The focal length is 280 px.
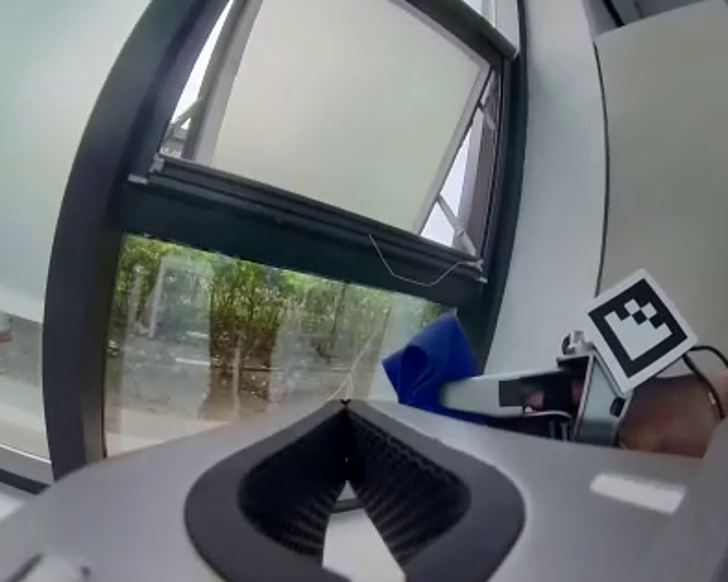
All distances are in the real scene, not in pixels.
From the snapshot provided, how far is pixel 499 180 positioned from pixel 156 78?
835 millimetres

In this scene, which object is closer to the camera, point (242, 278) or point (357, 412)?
point (357, 412)

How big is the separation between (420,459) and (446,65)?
1.03 meters

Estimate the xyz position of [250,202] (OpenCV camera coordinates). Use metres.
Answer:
(-0.193, -0.150, 0.437)

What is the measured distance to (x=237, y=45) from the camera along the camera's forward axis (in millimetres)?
469

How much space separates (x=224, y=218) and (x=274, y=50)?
1.495ft

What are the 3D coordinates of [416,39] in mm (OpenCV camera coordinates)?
(170, -757, 654)

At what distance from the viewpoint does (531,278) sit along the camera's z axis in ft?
2.21

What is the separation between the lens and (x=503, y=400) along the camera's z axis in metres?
0.19

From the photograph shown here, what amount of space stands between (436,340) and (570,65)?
0.95 meters

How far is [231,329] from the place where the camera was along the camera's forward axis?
0.61 metres

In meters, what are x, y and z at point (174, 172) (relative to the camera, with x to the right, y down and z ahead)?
(-0.305, -0.188, 0.371)

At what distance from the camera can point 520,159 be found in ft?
2.37

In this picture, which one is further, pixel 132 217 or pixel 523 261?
pixel 523 261

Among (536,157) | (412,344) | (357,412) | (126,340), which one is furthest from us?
(536,157)

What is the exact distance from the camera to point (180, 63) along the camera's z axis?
0.34 metres

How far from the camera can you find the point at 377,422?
0.09m

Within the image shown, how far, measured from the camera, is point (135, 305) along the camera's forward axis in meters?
0.48

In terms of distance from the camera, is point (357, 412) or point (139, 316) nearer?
point (357, 412)

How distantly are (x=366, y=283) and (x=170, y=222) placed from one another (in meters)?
0.39

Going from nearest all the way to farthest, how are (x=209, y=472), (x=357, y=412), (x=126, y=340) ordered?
(x=209, y=472) → (x=357, y=412) → (x=126, y=340)

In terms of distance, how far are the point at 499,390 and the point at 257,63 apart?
75.6 centimetres

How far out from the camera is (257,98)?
1.712 feet
